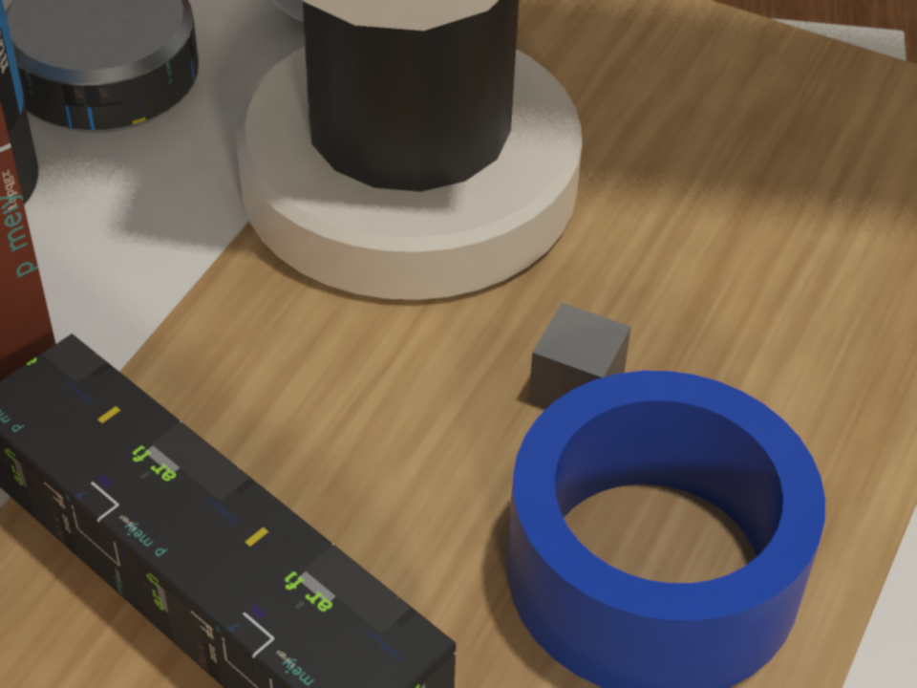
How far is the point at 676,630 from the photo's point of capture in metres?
0.532

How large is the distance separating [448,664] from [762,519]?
129mm

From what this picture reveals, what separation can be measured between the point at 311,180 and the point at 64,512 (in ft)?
0.579

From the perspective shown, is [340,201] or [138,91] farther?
[138,91]

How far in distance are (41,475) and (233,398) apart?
0.095 metres

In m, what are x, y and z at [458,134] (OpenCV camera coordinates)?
(0.000, -0.082, 0.660)

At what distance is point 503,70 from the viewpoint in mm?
658

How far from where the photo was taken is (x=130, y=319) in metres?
0.674

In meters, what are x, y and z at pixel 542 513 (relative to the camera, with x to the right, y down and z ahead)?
(0.027, 0.056, 0.554)

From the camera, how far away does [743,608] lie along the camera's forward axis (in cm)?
53.1

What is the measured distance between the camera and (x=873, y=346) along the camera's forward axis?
2.206 ft

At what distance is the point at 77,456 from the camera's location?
574 mm

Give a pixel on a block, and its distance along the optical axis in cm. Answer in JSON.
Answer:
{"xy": [575, 354], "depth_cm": 62.8}

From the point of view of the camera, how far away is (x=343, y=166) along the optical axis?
0.678 meters

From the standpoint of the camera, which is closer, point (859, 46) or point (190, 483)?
point (190, 483)

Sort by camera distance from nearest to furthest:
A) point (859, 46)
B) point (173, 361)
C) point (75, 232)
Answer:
1. point (173, 361)
2. point (75, 232)
3. point (859, 46)

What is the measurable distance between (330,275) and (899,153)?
10.38 inches

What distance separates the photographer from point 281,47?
2.597 ft
